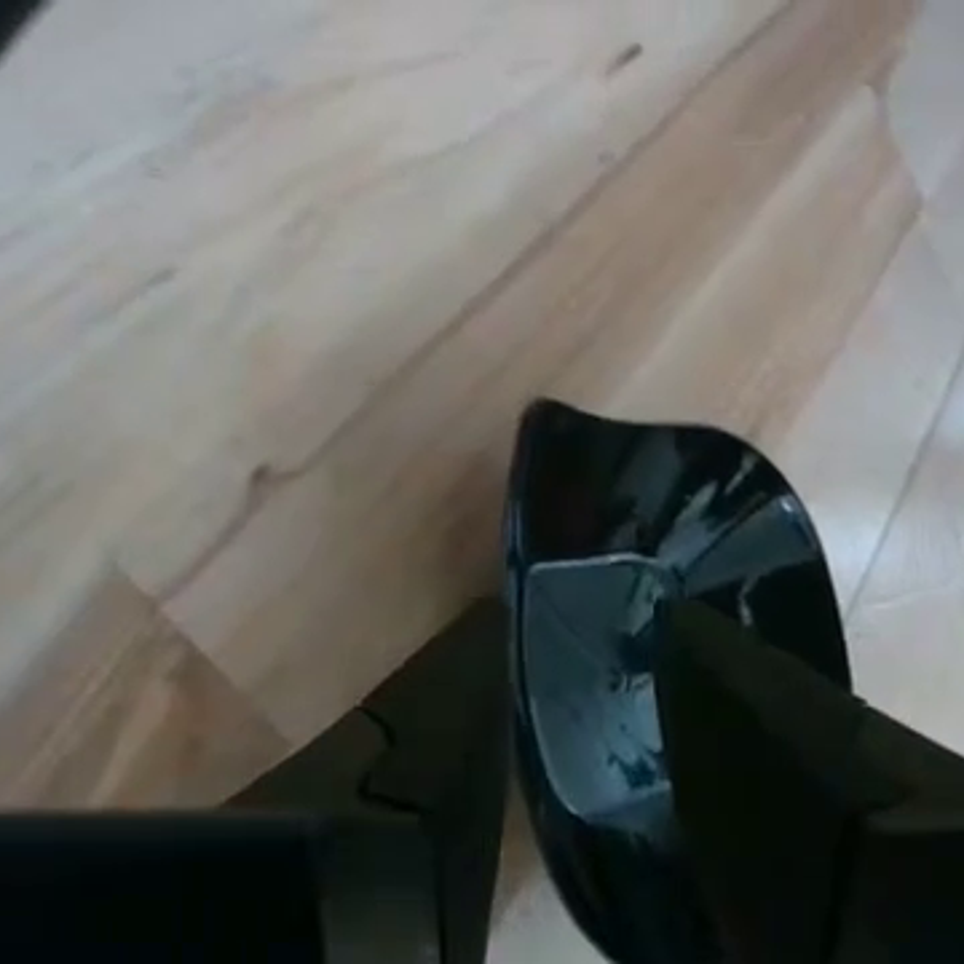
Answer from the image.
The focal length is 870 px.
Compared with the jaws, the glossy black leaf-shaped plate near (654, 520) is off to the right.
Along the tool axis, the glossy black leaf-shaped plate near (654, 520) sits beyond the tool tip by 4 centimeters.
